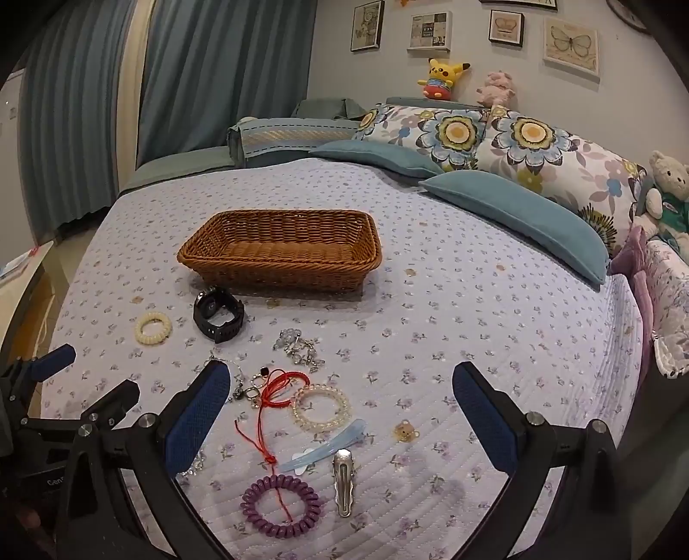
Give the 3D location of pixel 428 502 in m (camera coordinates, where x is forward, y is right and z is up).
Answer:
(0.145, 0.065, -0.166)

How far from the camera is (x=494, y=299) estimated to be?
40.8cm

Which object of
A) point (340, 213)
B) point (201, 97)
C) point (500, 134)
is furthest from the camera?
point (201, 97)

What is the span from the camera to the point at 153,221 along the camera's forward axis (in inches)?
21.11

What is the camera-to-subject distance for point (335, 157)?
1091mm

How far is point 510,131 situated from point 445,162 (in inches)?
11.93

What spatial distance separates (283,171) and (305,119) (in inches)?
19.21

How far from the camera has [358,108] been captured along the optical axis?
1583 mm

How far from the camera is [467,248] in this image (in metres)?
0.531

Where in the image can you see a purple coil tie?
(282, 505)

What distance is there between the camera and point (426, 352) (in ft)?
0.926

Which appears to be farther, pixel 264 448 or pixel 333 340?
pixel 333 340

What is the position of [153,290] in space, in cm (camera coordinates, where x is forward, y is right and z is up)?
(32.7, -29.0, -0.7)

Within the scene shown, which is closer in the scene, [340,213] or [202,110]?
[340,213]

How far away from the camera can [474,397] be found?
0.087 meters

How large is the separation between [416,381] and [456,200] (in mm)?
640

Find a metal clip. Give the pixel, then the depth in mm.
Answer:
(343, 482), 158 mm

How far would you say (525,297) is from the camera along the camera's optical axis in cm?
40.8

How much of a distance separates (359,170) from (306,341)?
79.8 cm
